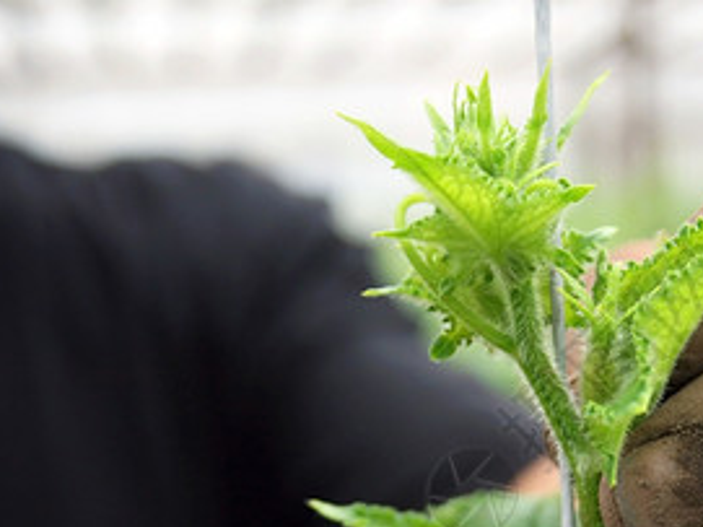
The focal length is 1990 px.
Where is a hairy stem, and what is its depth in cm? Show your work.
Pixel: (546, 372)
Endpoints: (504, 276), (577, 465)
Span in the image = √((577 - 504)² + (465 - 276)²) = 203 px
True span ≈ 2.8 cm
Distance from the camera = focal length · true span / span in the image = 1990 · 2.8 / 203 = 27.4 cm
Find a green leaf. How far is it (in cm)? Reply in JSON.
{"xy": [680, 294], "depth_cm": 26.0}
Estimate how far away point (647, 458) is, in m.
0.289
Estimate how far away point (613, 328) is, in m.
0.272
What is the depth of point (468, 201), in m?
0.250
